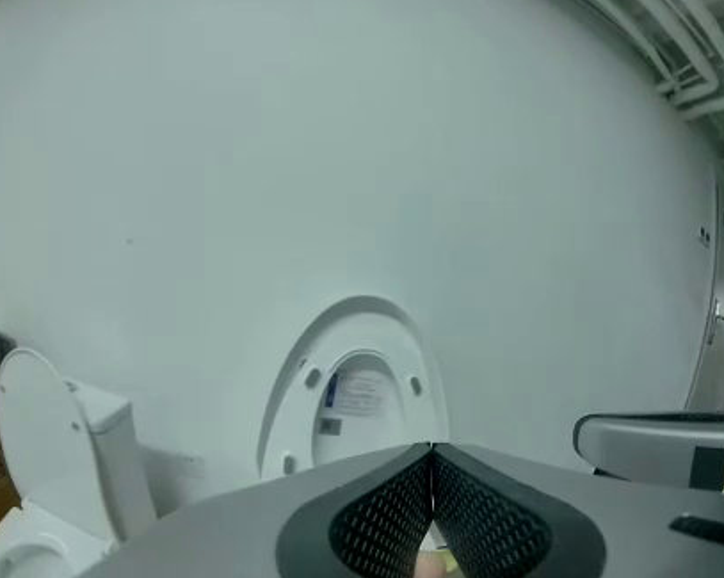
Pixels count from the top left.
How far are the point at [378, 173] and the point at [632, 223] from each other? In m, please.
1.089 m
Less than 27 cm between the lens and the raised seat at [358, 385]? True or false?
false
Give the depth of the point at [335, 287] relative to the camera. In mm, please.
693 mm
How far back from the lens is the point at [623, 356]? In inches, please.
30.3 in
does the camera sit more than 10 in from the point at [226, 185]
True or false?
true
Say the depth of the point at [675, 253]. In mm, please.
797 mm
